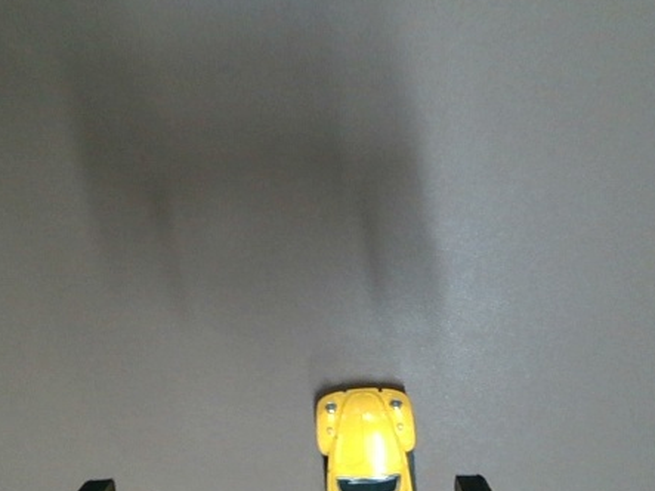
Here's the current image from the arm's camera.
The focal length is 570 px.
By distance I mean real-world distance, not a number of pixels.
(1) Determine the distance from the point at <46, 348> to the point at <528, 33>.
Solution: approx. 10.9 in
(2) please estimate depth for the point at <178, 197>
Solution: approx. 10.9 in
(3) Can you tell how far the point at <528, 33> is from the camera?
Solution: approx. 10.1 in
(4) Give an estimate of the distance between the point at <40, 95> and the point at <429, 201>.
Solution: approx. 7.5 in
